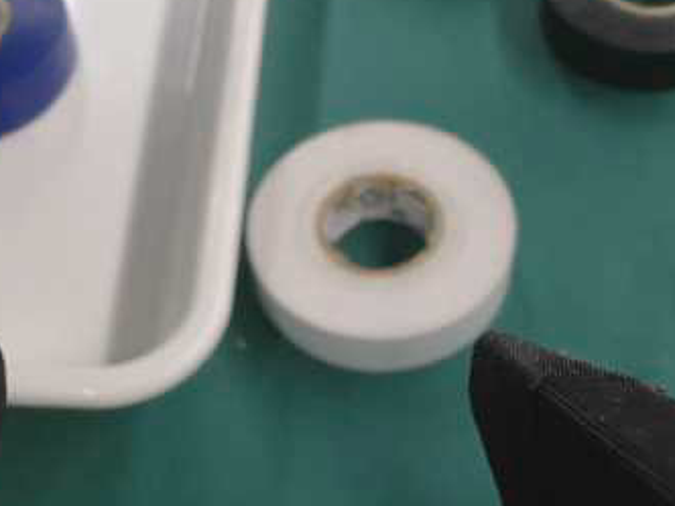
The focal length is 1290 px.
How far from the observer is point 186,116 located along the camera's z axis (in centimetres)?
42.0

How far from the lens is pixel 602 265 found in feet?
1.260

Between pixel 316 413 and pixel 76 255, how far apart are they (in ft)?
0.301

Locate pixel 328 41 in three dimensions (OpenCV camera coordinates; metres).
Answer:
(-0.003, -0.070, 0.437)

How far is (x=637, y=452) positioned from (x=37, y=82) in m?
0.327

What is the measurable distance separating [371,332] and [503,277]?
40mm

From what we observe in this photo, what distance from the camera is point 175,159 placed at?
16.17 inches

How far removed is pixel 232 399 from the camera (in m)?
0.362

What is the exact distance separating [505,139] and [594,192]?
0.033 m

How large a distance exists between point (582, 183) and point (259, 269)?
0.346 feet

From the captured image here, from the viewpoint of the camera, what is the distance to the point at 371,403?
0.360m

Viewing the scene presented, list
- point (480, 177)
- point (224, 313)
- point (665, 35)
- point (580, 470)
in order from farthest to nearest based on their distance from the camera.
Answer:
1. point (665, 35)
2. point (480, 177)
3. point (224, 313)
4. point (580, 470)

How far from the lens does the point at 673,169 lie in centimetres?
40.3

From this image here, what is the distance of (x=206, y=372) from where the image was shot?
1.203ft

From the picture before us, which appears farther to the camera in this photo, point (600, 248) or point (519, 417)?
point (600, 248)

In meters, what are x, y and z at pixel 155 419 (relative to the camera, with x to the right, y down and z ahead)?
(-0.051, 0.047, 0.359)

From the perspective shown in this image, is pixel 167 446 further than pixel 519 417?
Yes

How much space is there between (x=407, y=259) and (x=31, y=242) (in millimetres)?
115

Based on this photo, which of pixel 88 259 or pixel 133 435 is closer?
pixel 133 435

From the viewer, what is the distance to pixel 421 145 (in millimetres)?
387

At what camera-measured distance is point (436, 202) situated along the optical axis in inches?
14.82

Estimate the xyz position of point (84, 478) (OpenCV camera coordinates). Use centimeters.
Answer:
(-6.9, 6.2, 34.9)

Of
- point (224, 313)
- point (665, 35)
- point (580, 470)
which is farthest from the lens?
point (665, 35)
